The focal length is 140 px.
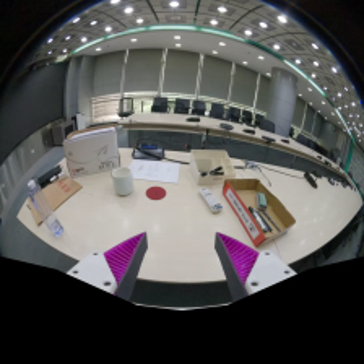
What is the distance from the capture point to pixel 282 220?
53.5 cm

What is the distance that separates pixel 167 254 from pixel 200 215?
0.21 m

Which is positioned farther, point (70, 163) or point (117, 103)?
point (117, 103)

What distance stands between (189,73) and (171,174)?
521.8cm

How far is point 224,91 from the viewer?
475.7 cm

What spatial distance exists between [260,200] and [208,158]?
377mm

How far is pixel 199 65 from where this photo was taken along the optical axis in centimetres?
397.3

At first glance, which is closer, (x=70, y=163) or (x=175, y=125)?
(x=70, y=163)

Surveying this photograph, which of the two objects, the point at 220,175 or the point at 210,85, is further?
the point at 210,85

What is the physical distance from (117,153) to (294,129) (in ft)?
26.10

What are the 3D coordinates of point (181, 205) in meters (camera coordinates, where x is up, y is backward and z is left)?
(-0.100, -0.579, 0.007)

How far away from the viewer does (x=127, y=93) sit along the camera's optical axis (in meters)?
4.17

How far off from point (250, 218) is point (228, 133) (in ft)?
5.56

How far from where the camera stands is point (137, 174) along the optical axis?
0.72 meters

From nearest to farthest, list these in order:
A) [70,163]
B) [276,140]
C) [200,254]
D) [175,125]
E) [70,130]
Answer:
[200,254] < [70,163] < [175,125] < [276,140] < [70,130]

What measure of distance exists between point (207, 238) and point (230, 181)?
1.028ft

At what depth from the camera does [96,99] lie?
155.23 inches

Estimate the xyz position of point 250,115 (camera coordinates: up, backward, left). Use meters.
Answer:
(2.787, -5.110, -2.921)

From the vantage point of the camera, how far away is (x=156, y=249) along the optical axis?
0.40 metres

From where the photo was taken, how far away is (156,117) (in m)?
2.14

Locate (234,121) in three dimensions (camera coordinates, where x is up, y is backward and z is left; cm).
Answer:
(242.9, -510.0, -209.6)

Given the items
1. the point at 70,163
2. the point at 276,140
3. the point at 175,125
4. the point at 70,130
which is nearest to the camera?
the point at 70,163

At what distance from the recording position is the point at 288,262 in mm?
351
